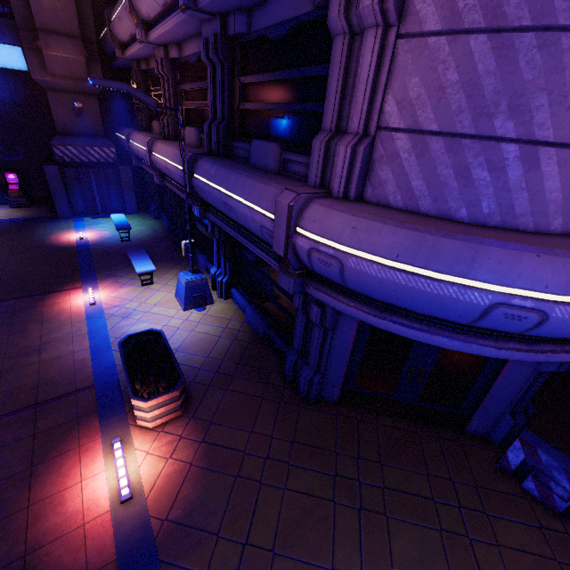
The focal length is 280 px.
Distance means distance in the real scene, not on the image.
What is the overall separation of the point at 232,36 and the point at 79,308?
8733 mm

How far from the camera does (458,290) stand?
3.35m

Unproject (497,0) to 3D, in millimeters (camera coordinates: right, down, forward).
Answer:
(2198, -2945, 2949)

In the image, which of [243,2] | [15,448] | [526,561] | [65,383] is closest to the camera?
[526,561]

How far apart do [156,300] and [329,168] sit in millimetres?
7654

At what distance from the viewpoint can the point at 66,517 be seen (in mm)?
4445

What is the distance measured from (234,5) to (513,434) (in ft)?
35.1

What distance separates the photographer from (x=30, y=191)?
688 inches

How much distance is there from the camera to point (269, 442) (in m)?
5.79

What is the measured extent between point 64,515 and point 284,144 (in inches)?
302

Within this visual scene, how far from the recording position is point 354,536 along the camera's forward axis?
4559 millimetres

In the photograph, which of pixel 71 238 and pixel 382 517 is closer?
pixel 382 517

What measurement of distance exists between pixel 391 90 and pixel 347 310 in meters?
3.11

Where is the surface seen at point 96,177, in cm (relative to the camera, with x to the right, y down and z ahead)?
(-1051, -599, 1590)

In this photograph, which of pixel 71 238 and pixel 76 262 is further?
pixel 71 238

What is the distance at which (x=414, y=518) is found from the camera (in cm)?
485

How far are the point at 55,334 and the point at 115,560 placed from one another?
6094 mm

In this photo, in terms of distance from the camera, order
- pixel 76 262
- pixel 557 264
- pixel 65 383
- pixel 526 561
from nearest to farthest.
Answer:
pixel 557 264, pixel 526 561, pixel 65 383, pixel 76 262

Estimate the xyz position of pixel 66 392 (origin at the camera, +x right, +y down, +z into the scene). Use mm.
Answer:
(-4891, 2401, 6375)

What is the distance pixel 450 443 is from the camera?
20.0 feet

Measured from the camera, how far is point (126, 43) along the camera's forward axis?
12.6 meters

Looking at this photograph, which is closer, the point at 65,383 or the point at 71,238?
the point at 65,383

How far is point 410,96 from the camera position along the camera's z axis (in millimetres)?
3654
